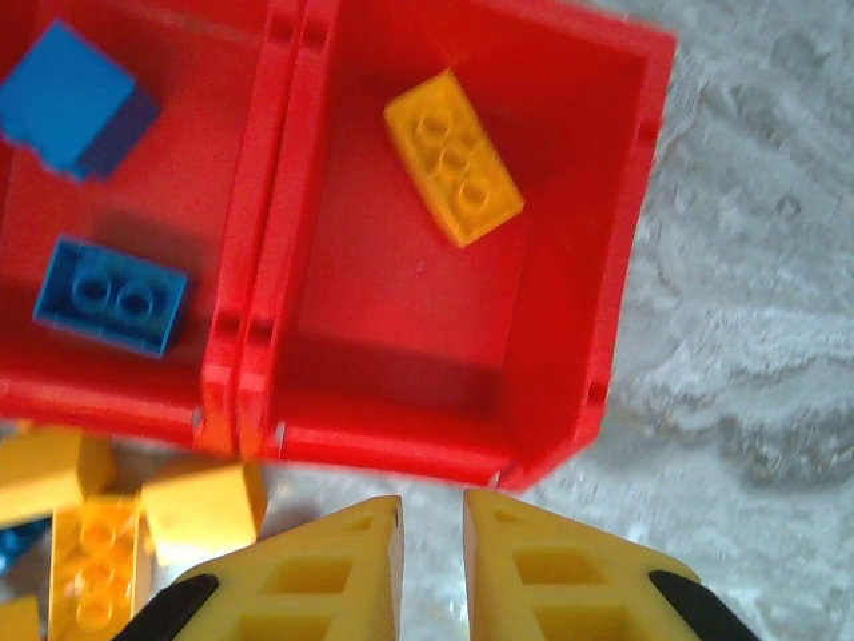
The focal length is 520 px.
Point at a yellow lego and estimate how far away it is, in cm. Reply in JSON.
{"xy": [451, 160], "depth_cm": 21.6}
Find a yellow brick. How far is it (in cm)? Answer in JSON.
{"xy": [203, 506], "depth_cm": 20.3}
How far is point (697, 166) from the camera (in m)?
0.263
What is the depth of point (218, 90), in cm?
21.8
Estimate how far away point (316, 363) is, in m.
0.234
